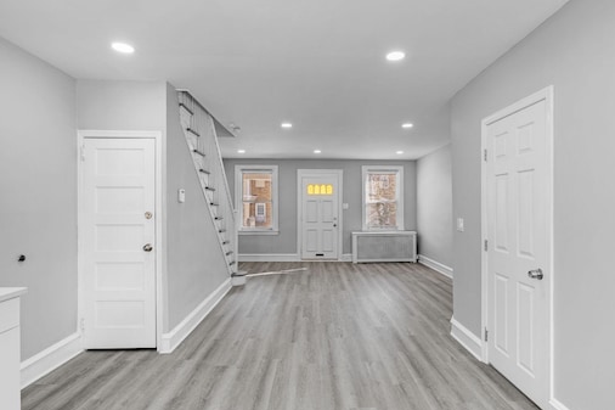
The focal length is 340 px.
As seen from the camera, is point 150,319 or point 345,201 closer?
point 150,319

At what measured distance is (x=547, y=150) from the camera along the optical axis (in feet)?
6.79

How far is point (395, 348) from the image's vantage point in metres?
3.12

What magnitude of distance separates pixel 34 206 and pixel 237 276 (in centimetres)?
342

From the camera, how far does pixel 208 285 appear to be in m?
4.47

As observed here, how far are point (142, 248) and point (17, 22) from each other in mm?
1882

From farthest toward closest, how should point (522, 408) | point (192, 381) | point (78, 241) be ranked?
point (78, 241) > point (192, 381) > point (522, 408)

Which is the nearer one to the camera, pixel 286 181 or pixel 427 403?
pixel 427 403

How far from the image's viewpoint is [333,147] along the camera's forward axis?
6689mm

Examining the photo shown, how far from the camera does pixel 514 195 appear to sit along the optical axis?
7.94ft

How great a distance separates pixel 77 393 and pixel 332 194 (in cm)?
654

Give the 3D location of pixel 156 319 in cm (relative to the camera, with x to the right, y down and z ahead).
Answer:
(-142, 108, 321)

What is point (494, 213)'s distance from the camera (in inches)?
107

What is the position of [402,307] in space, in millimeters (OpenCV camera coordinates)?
(1290, 1375, 4445)

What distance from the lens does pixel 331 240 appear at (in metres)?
8.33

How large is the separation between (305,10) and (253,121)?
2705mm

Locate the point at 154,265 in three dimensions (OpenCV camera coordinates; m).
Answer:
(-1.43, 0.57, 3.21)

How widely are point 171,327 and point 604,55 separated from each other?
12.5ft

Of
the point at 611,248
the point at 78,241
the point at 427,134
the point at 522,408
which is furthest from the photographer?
the point at 427,134

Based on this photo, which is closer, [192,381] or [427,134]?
[192,381]

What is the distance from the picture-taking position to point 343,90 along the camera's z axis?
3458 millimetres

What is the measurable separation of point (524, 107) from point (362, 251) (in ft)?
19.7

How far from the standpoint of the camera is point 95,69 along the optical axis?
3011 millimetres
